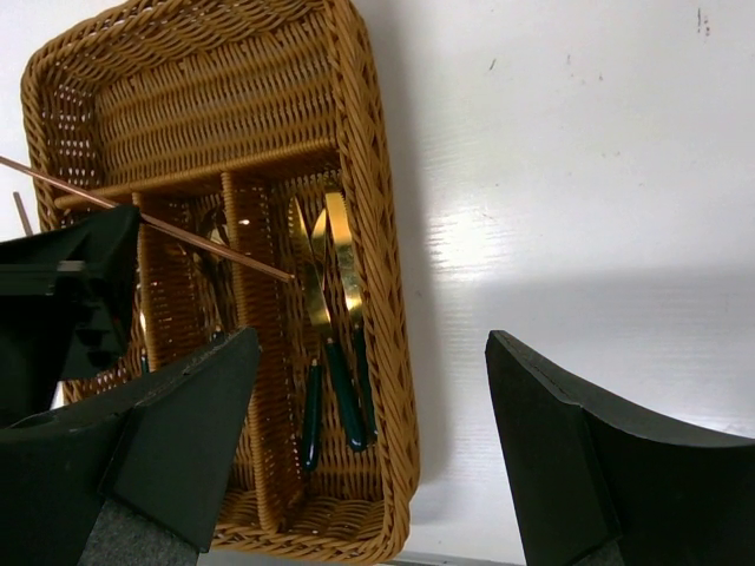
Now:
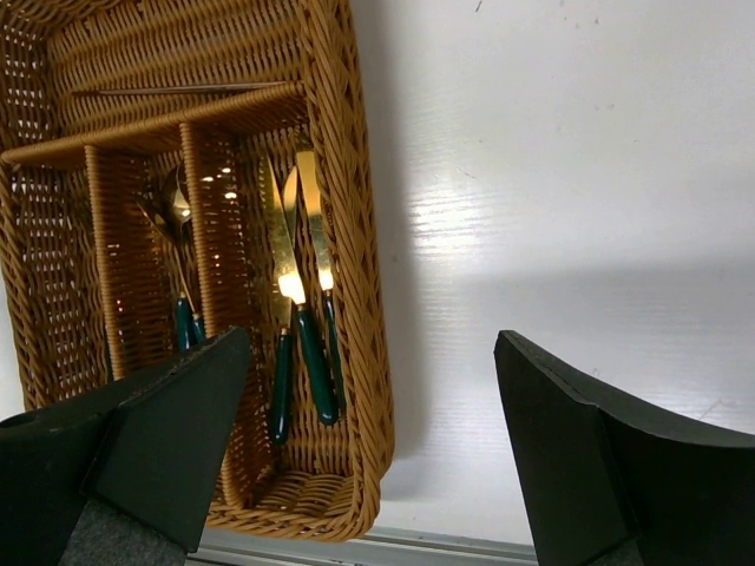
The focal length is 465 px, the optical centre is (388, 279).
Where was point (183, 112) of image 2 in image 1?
[224, 162]
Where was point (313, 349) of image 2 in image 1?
[341, 379]
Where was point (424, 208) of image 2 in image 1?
[445, 246]
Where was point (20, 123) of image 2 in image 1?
[70, 171]
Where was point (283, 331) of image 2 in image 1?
[313, 362]
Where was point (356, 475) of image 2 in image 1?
[387, 499]
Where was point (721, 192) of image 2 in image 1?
[722, 231]
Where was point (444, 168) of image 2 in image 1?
[463, 209]
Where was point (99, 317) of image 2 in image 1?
[136, 350]
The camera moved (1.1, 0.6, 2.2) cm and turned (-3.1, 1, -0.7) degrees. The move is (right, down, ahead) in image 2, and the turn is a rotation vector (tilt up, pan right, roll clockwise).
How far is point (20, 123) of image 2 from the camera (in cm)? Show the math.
In image 1: (70, 171)
Lens distortion: small
Without the rotation = (70, 171) rotated by (3.1, -1, 0.7) degrees = (55, 139)
Disparity in x = 55 - 20 = 35 px
Pixels from centre = 55 - 388 = -333 px
Depth = (focal length × move right - pixels from centre × move ahead) / disparity = (465 × 1.1 - (-333) × 2.2) / 35 = (511.5 - (-732.6)) / 35 = 1244.1 / 35 = 35.5 cm
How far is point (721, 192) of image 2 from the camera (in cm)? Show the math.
In image 1: (722, 231)
Lens distortion: small
Without the rotation = (722, 231) rotated by (3.1, -1, 0.7) degrees = (713, 210)
Disparity in y = 210 - 192 = 18 px
Pixels from centre = 210 - 279 = -69 px
Depth = (focal length × move down - pixels from centre × move ahead) / disparity = (465 × 0.6 - (-69) × 2.2) / 18 = (279 - (-151.8)) / 18 = 430.8 / 18 = 23.9 cm
